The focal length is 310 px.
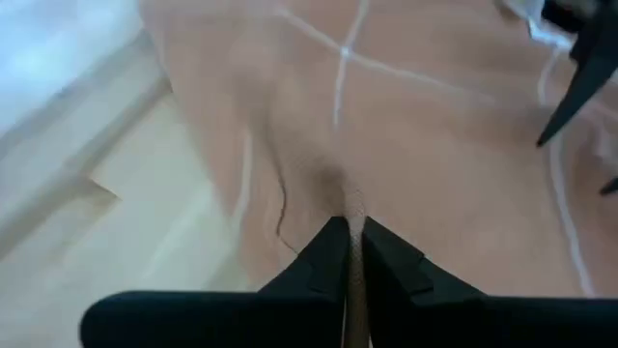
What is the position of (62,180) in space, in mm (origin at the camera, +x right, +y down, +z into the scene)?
(-151, 2, 187)

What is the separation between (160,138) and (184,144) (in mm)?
17

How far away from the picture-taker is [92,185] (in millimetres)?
188

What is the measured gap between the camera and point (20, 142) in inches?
7.60

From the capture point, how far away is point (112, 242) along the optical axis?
0.576 ft

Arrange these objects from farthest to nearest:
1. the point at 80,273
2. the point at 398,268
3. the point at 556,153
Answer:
the point at 556,153 > the point at 80,273 > the point at 398,268

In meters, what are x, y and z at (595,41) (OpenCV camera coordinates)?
(0.168, -0.081, 0.184)

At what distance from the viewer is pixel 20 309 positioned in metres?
0.155

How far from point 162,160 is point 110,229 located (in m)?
0.050

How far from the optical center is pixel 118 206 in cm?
18.5

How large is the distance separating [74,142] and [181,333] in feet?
0.709

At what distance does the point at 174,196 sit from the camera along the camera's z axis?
0.191 m

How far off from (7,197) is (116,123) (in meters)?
0.072

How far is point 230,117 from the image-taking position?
21.5 cm

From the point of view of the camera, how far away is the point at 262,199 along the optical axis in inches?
7.57

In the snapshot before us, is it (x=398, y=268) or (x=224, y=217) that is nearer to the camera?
(x=398, y=268)

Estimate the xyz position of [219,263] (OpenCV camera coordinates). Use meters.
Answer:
(-0.053, 0.049, 0.178)

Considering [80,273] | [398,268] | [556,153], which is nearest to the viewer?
[398,268]

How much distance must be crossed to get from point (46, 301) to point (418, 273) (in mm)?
188

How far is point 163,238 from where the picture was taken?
7.09 inches

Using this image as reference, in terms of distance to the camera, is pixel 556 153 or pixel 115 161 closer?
pixel 115 161

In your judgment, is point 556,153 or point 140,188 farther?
point 556,153

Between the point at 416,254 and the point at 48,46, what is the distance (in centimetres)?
29.2
